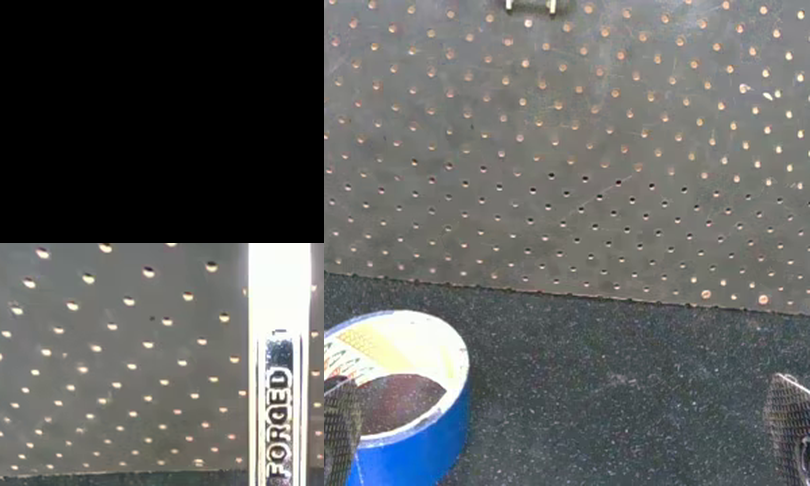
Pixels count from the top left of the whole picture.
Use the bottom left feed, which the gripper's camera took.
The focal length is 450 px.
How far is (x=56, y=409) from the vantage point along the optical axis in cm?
27.5

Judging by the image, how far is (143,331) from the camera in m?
0.22

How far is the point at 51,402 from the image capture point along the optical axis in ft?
0.89

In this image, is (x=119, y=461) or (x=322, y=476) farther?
(x=119, y=461)

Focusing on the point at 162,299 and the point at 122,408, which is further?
the point at 122,408

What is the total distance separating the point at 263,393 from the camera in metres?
0.07

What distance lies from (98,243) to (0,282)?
0.05m

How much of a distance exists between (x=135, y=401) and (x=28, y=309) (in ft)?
0.24

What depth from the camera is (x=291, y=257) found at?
73mm

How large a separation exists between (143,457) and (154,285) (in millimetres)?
140

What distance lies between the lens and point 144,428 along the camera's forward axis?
275 millimetres

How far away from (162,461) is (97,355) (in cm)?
9.9

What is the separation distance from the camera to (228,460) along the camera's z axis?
28.6 cm

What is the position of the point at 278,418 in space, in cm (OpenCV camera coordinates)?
(2.0, 0.9, 7.4)

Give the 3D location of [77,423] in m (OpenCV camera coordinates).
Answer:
(-0.048, 0.036, 0.282)

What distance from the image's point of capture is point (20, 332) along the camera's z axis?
0.764 ft

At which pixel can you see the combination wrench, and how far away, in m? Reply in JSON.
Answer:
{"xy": [281, 432], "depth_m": 0.074}
